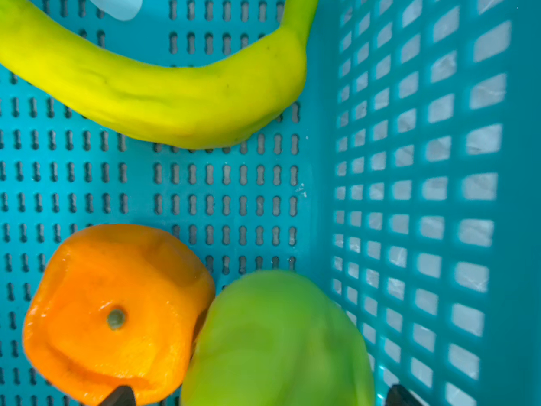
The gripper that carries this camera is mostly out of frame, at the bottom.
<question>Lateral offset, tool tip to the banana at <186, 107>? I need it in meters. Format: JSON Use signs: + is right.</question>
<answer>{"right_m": -0.028}</answer>
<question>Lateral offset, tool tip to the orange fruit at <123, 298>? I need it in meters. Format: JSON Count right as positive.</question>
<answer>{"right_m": -0.050}</answer>
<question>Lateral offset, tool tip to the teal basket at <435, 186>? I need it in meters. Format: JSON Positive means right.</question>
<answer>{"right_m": 0.052}</answer>
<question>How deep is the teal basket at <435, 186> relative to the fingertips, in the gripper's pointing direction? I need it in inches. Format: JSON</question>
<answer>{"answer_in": 0.8}</answer>
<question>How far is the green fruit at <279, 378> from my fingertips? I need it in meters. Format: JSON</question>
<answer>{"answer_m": 0.011}</answer>
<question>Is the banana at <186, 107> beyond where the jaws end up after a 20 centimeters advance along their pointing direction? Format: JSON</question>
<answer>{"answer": false}</answer>
